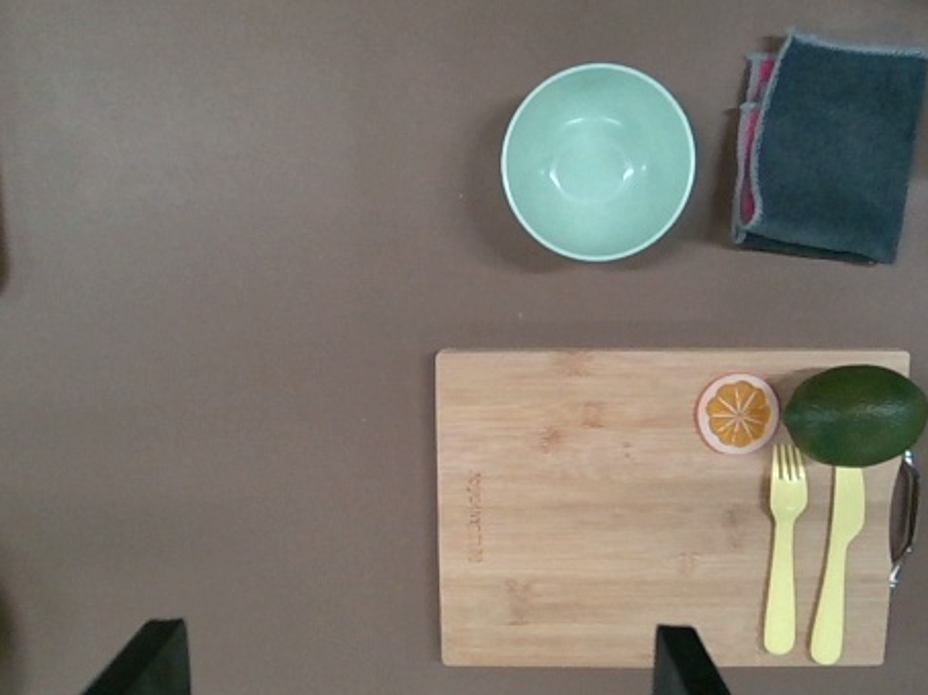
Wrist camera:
> Please report the left/right offset of the cutting board located at (x=595, y=526) from the gripper. Report lengths in centimetres.
Right: 9.7 cm
> How far left or right should I steer the arm to line up with the orange slice located at (x=736, y=413)? Report lengths in centimetres.
Right: 19.2 cm
> What is the forward (approach-axis) distance from the jaw tips to the orange slice located at (x=736, y=413)? Report lengths in centimetres.
38.4 cm
